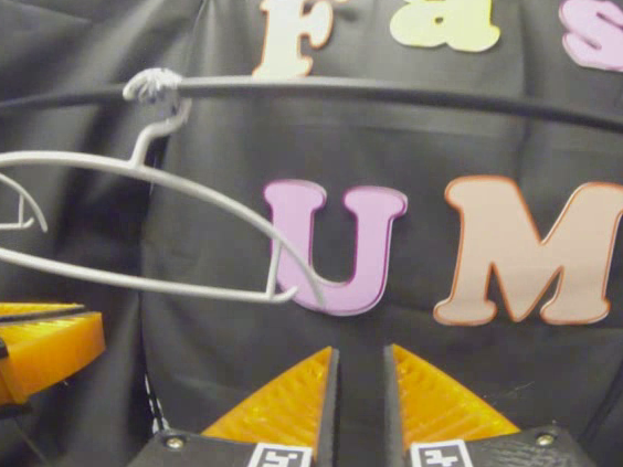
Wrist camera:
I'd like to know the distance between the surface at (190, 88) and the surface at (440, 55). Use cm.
56.3 centimetres
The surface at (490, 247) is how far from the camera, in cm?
52.8 centimetres
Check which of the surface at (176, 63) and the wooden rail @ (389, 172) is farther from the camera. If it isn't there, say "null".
null
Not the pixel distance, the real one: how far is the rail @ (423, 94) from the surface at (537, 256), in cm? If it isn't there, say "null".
43.2 centimetres
